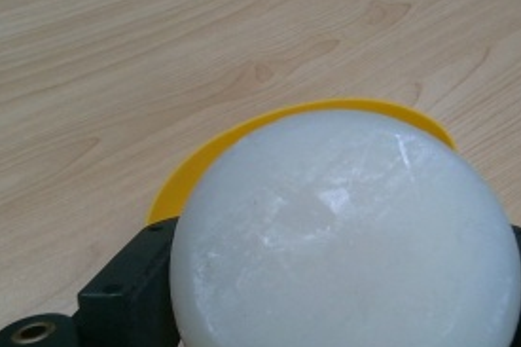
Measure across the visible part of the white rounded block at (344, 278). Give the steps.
Real size ≈ 6.2 cm
Edge pixels: (171, 278), (520, 278)
Apparent size = 520 − 171 = 349 px
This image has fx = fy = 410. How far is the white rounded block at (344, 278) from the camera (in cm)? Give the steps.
Distance from the camera = focal length × real size ÷ apparent size = 410 × 6.2 ÷ 349 = 7.3 cm
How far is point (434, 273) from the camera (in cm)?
6.9
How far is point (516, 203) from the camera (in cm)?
22.4
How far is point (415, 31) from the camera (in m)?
0.281
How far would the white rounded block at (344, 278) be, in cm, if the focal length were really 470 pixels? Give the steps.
Distance from the camera = focal length × real size ÷ apparent size = 470 × 6.2 ÷ 349 = 8.3 cm
